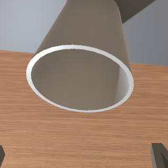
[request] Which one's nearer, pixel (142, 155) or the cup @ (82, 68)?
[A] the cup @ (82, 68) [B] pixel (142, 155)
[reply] [A] the cup @ (82, 68)
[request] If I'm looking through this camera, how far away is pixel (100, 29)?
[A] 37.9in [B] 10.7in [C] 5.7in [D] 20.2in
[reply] [C] 5.7in
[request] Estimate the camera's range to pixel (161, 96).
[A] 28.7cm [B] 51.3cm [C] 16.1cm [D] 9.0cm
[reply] [A] 28.7cm
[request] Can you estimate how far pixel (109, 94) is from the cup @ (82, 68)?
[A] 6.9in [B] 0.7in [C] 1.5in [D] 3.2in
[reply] [C] 1.5in
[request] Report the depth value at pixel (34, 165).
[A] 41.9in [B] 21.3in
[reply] [B] 21.3in
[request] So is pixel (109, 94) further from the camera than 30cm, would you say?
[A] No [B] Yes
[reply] [A] No
